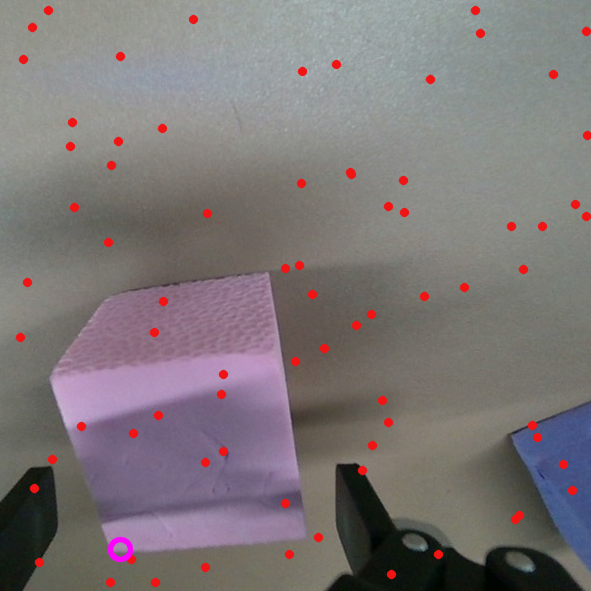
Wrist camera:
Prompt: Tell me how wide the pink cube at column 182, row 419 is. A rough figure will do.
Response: 2 in.

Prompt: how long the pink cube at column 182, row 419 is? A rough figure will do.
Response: 3 in.

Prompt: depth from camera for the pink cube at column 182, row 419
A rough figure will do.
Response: 5 in.

